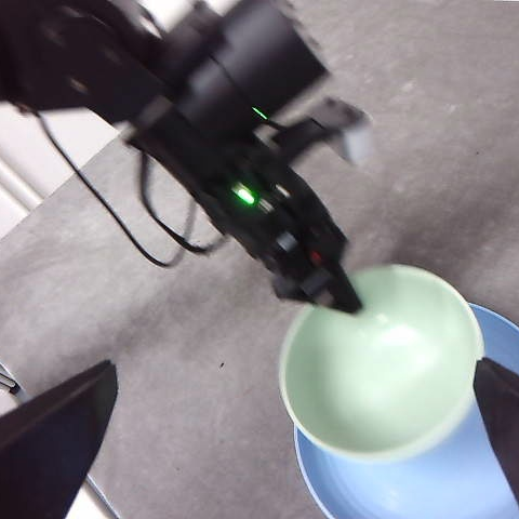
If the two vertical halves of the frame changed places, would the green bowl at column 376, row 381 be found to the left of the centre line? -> yes
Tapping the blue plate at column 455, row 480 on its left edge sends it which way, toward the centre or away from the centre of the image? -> away from the centre
